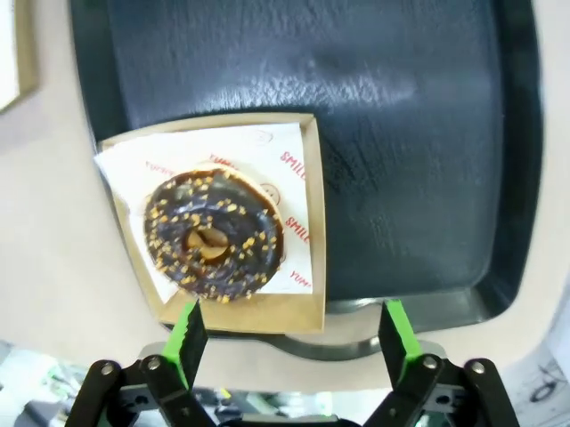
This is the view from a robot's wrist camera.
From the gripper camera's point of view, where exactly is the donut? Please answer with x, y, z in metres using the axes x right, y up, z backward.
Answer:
(-0.044, -0.002, -0.187)
